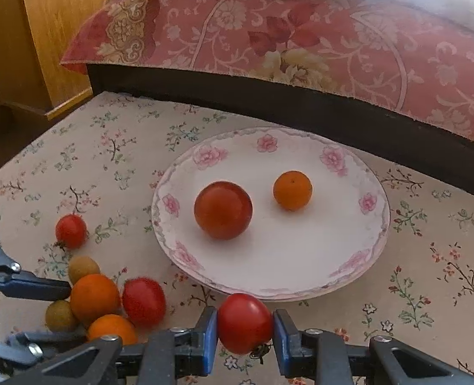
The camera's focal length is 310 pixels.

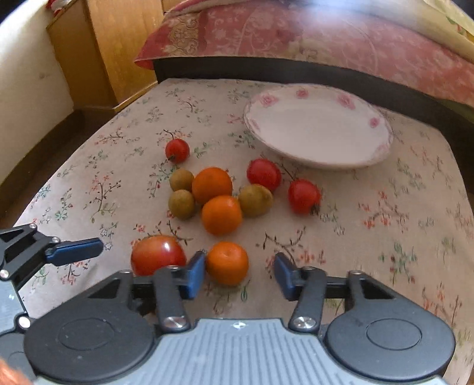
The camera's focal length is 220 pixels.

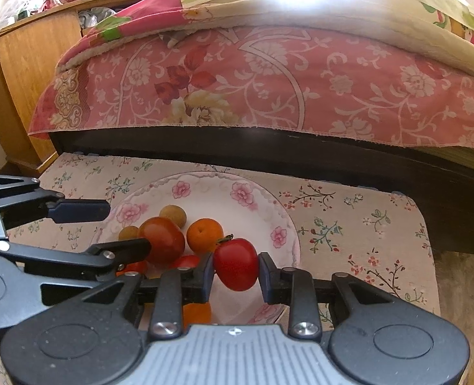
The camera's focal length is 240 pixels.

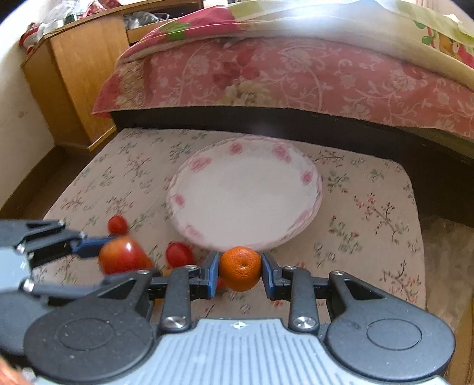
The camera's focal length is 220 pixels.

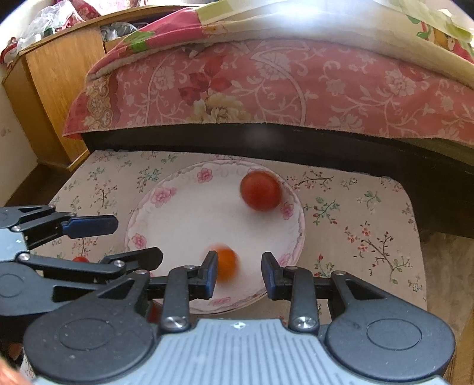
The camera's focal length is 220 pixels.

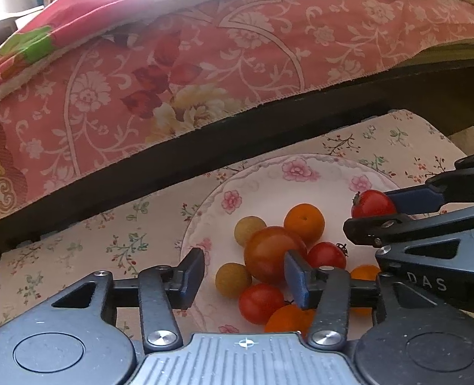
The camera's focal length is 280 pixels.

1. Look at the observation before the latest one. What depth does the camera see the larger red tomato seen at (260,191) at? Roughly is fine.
I'd estimate 22 cm.
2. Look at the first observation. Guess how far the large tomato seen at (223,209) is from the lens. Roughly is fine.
Looks like 22 cm.
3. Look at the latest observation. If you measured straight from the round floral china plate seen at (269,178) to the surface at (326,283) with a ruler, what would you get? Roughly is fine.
About 16 cm apart.
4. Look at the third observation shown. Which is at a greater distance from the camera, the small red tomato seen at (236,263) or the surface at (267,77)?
The surface at (267,77) is farther.
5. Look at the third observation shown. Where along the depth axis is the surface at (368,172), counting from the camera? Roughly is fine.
Roughly 25 cm.
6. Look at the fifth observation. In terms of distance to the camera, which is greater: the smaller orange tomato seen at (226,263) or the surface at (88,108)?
That's the surface at (88,108).
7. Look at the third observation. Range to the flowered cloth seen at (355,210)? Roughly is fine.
It's 23 cm away.
